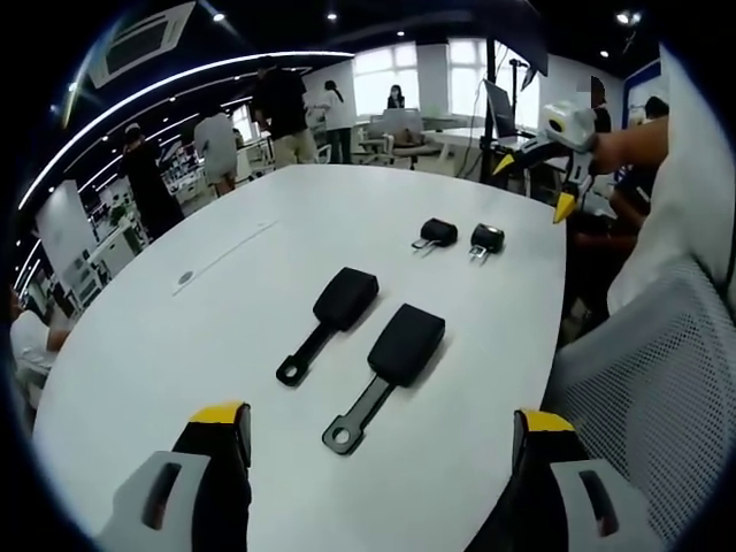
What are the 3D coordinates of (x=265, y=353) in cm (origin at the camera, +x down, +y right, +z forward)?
(6.7, -12.9, 25.0)

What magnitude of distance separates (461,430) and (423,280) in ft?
0.652

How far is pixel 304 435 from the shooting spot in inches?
7.24

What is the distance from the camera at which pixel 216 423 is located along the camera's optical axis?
7.2cm

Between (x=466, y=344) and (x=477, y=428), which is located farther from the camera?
(x=466, y=344)

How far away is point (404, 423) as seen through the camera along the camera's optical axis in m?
0.190

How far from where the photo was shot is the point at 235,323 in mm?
282

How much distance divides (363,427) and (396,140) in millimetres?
3111

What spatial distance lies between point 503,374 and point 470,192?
1.673ft

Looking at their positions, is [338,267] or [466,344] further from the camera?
[338,267]

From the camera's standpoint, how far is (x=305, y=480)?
153mm

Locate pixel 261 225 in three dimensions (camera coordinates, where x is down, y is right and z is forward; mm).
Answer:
(-156, -268, 498)

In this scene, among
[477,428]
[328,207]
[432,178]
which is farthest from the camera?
[432,178]

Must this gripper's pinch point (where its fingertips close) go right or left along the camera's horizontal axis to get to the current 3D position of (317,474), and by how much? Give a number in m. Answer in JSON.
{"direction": "left", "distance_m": 0.054}

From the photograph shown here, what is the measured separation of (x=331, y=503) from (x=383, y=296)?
23.8 cm

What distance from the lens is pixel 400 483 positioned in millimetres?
151

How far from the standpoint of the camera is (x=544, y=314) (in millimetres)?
262

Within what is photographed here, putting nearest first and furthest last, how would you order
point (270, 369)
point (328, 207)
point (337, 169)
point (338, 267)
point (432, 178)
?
point (270, 369) < point (338, 267) < point (328, 207) < point (432, 178) < point (337, 169)

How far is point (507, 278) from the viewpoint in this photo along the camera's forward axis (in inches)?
12.42

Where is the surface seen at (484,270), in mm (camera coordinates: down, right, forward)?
(-34, 153, 331)

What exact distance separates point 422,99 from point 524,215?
14.153 ft

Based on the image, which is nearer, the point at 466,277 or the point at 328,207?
the point at 466,277

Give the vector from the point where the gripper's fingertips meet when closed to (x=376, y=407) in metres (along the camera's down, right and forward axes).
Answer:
(0.042, -0.006, 0.087)

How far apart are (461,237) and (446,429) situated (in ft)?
1.042

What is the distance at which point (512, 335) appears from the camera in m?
0.247

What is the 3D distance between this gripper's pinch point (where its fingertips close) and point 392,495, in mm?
102

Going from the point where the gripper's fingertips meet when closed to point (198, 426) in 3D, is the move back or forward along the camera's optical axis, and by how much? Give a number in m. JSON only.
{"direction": "back", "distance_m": 0.048}
